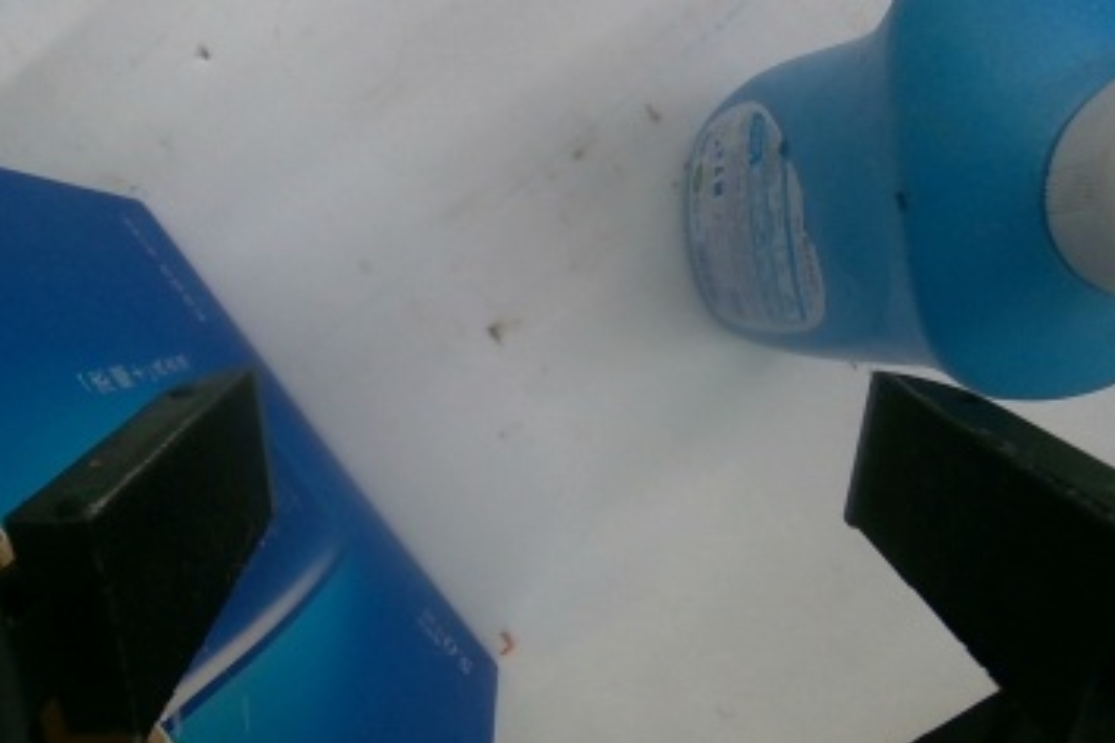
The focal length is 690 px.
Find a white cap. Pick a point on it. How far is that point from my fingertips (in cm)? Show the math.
Where the fingertips would meet: pixel (550, 423), depth ≈ 11.4 cm
White cap: pixel (1107, 158), depth ≈ 8.6 cm
Forward = object depth - fingertip depth = 8.6 - 11.4 = -2.8 cm
Right of the fingertips ≈ 6.8 cm
Down from the fingertips ≈ -3.5 cm
Distance = √(forward² + right² + down²) = √((-2.8)² + 6.8² + (-3.5)²) = 8.1 cm
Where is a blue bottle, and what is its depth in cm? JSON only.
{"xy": [924, 177], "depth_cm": 11.0}
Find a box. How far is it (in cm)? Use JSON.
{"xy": [26, 313], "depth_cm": 16.5}
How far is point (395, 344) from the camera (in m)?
0.28
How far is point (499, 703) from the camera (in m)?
0.30
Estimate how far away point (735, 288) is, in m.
0.22
